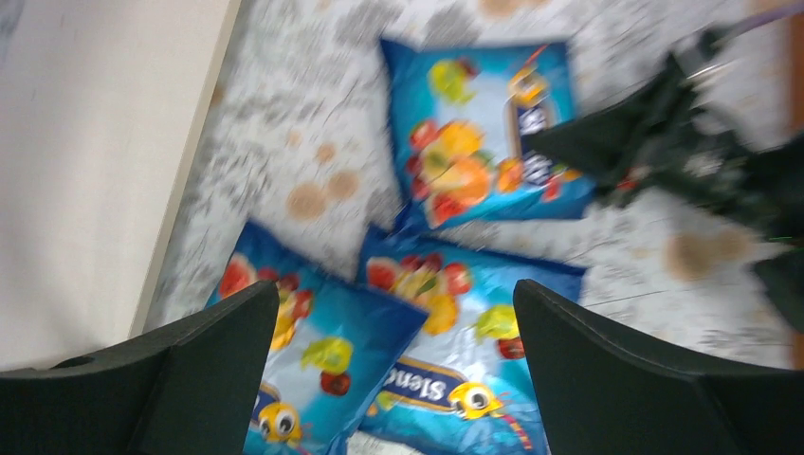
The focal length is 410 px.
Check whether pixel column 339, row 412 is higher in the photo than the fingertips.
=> No.
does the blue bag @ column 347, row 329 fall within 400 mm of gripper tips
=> Yes.
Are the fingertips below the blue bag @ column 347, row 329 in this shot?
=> No.
